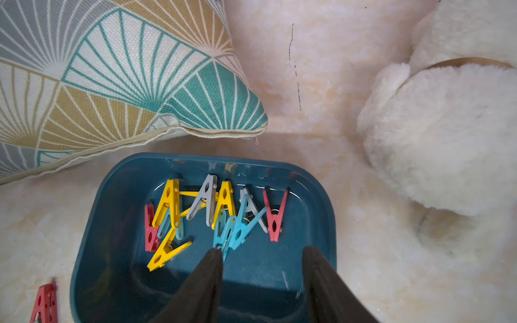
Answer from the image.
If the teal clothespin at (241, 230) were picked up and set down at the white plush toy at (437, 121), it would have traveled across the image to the right.
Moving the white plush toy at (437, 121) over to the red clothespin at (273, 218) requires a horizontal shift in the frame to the left.
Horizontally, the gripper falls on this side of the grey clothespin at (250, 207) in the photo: right
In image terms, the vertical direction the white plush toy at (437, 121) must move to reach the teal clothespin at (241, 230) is down.
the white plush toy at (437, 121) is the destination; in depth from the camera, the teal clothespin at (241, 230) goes closer
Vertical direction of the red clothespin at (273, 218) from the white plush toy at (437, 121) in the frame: down
